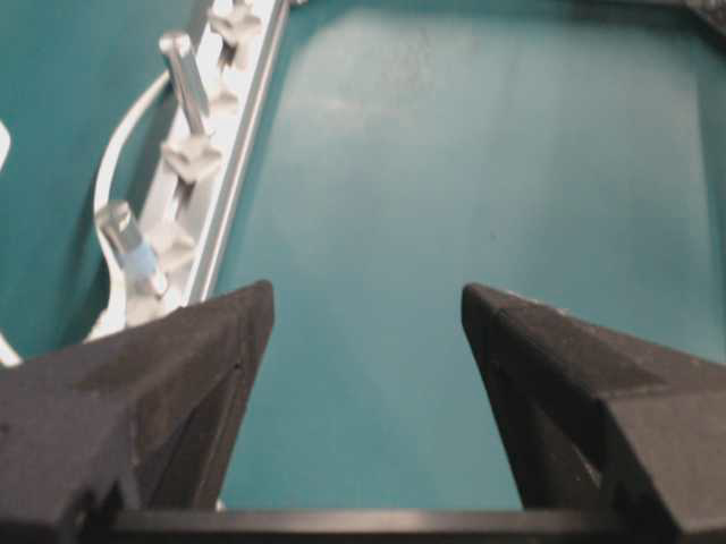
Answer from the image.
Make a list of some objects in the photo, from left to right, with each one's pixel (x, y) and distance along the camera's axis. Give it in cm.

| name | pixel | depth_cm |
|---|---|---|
| white cable | [111, 320] | 26.8 |
| silver metal cylinder | [138, 263] | 26.3 |
| silver metal cylinder | [177, 50] | 27.7 |

